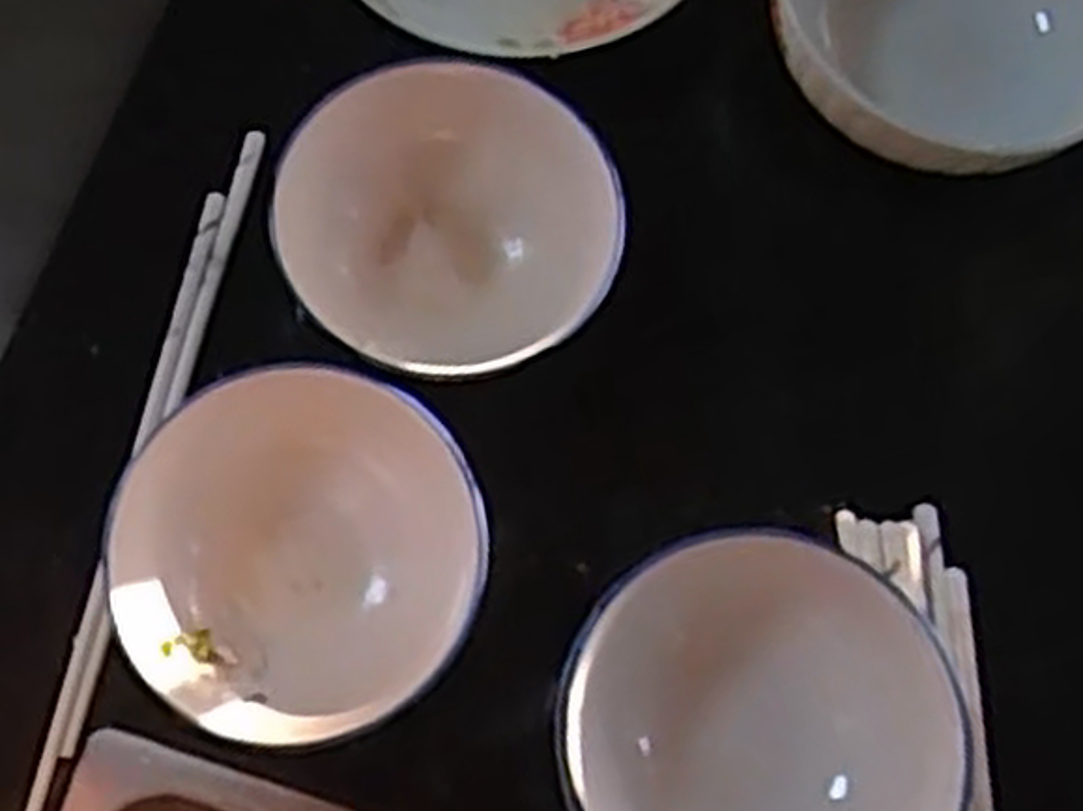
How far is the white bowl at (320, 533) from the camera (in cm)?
47.7
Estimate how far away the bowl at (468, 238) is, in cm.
52.1
